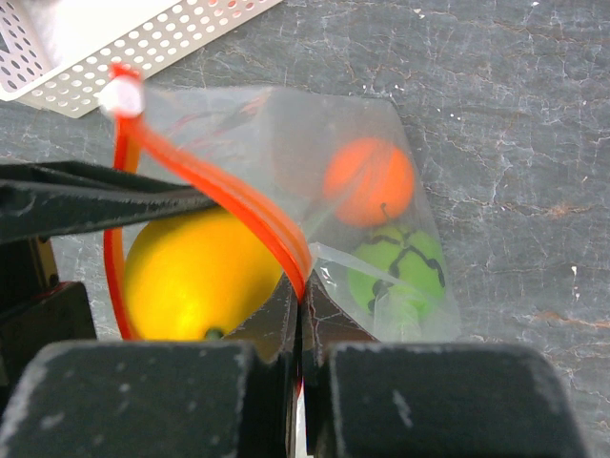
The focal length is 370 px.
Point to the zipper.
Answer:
(229, 196)

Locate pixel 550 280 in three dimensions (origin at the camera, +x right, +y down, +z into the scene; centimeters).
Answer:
(23.0, 4.7, 34.5)

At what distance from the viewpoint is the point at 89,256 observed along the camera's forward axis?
15.52 inches

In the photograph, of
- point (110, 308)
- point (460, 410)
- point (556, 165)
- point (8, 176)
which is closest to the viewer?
point (460, 410)

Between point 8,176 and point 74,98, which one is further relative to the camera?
point 74,98

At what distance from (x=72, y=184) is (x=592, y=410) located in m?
0.443

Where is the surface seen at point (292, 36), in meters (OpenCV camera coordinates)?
(-0.013, -0.198, 0.378)

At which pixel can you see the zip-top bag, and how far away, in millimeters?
(315,134), 374 millimeters

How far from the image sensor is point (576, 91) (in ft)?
1.142

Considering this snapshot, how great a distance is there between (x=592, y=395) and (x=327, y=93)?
1.239 ft

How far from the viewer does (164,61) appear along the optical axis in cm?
37.6

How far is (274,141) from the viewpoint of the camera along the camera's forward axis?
14.84 inches

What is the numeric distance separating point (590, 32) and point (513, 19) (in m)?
0.071

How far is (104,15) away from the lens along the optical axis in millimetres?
398

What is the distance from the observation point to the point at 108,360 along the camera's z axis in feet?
0.110

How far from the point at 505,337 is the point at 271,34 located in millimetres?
377

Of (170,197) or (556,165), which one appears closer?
(170,197)

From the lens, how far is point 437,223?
358 millimetres

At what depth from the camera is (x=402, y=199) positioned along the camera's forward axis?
358 mm
